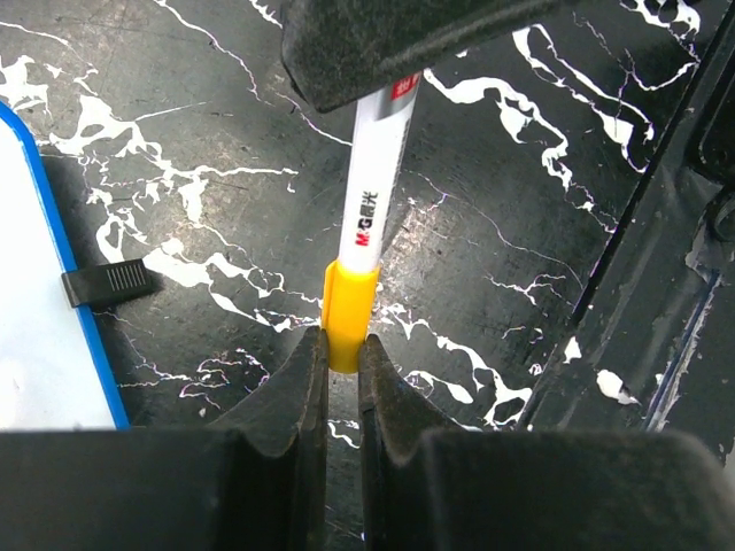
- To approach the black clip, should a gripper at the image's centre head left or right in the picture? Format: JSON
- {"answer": "left"}
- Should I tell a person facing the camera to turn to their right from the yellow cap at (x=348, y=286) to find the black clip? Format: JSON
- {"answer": "yes"}
